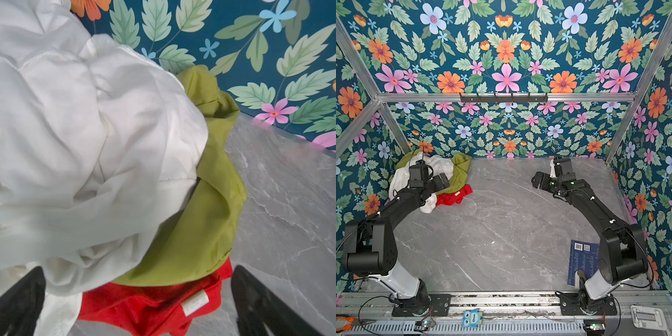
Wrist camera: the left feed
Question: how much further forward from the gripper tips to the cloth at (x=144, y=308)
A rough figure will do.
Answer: Roughly 4 cm ahead of the tips.

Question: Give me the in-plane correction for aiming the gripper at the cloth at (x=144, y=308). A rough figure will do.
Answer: 0 cm right and 10 cm down to line up with the cloth at (x=144, y=308).

